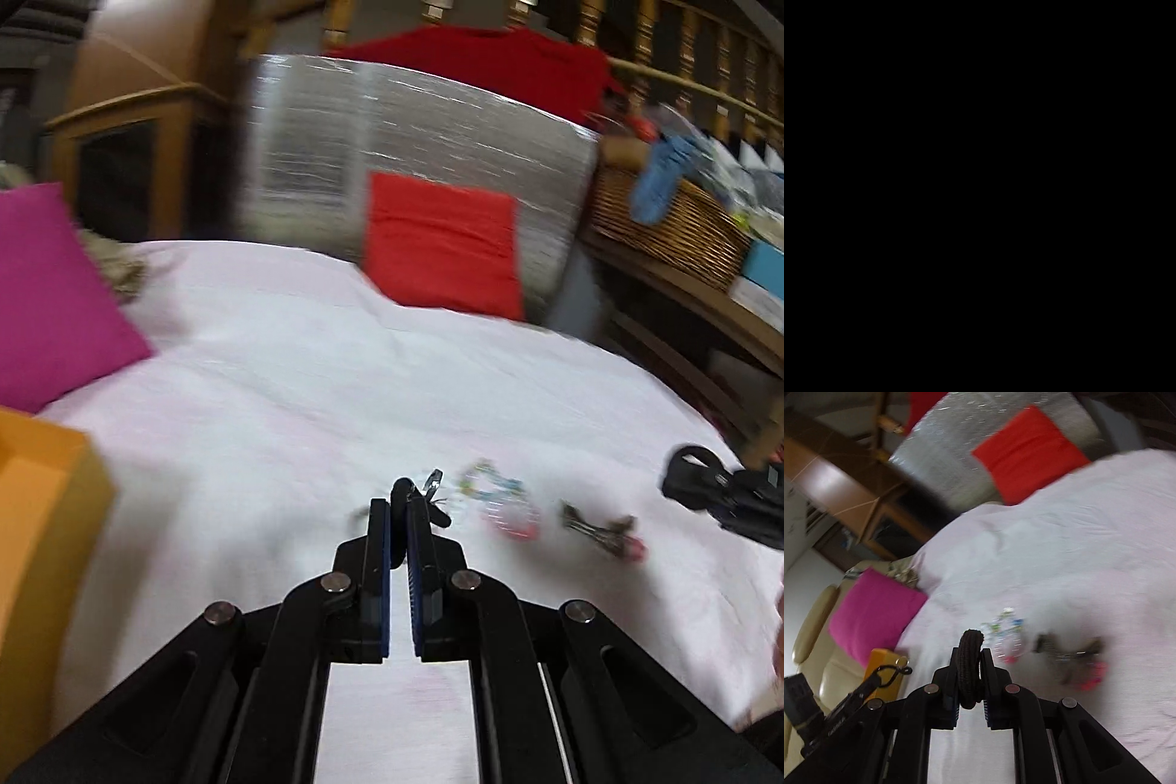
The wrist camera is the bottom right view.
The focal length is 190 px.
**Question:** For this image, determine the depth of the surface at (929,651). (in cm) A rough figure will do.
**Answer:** Close to 40 cm.

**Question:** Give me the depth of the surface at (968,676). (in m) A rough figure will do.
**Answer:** Close to 0.09 m.

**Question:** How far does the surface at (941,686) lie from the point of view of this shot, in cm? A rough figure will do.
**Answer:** About 8 cm from the camera.

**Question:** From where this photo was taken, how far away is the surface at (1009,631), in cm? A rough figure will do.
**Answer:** It's roughly 27 cm from the lens.

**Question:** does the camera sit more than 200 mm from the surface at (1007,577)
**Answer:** yes

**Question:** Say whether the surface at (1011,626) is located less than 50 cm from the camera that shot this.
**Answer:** yes

